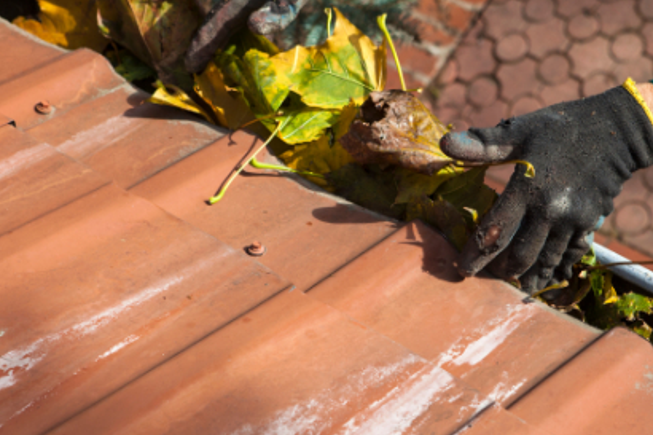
[request] Could you check which is nearer to the camera, the pile of leaves at (293, 104) or the surface at (607, 373)?
[reply] The surface at (607, 373).
[request] How far off is the black work glove at (556, 184) from whoever took this picture?
[reply] 31.4 inches.
[request] distance camera the surface at (46, 309)
[reply] 28.9 inches.
[request] Along the viewing direction, how far away is the surface at (309, 276)?
[reply] 30.8 inches.
[request] Depth estimate for the surface at (330, 206), please.
[reply] 33.0 inches.
[request] Say how far the surface at (330, 206) is from the surface at (309, 276).
[reply] 3.1 inches.
